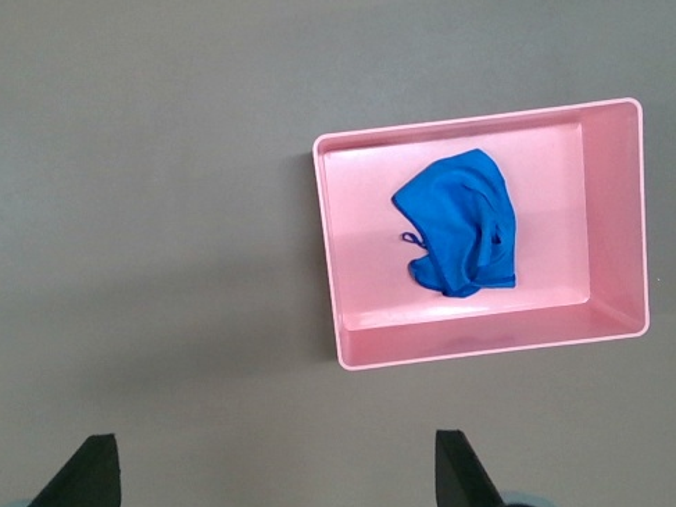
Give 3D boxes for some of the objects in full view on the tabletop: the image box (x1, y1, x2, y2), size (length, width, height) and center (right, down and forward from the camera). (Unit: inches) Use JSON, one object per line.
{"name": "pink plastic bin", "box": [314, 99, 648, 369], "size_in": [12.7, 9.8, 3.3], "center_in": [5.8, -0.8, 23.3]}

